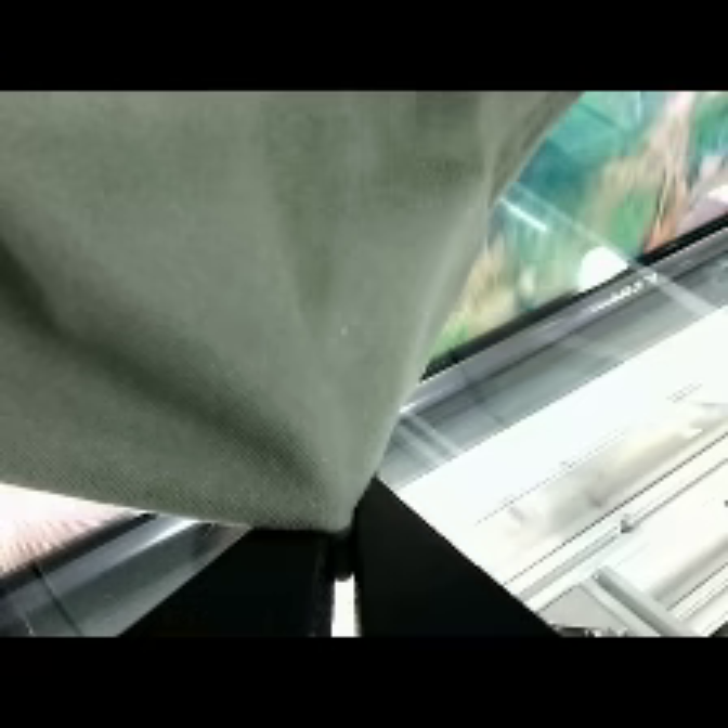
| the point at (615, 320) depth (from camera) | 13 inches. |
| the point at (563, 544) camera depth | 14 inches. |
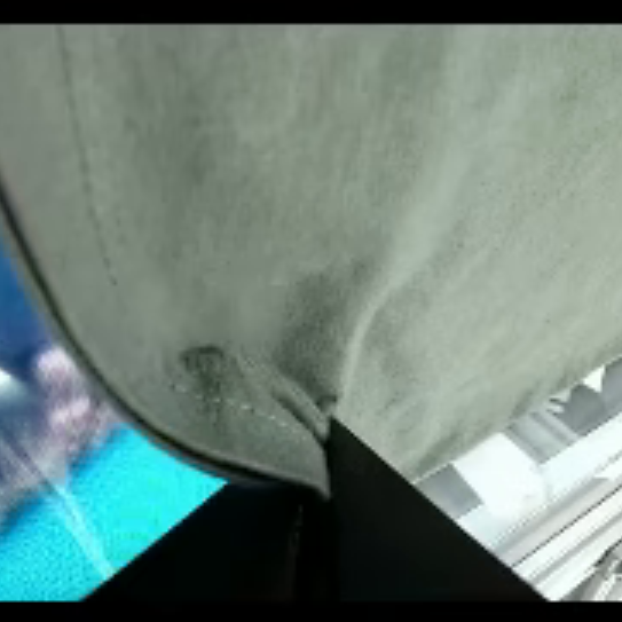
| the point at (582, 500) depth (from camera) | 15 inches. |
| the point at (517, 524) camera depth | 13 inches. |
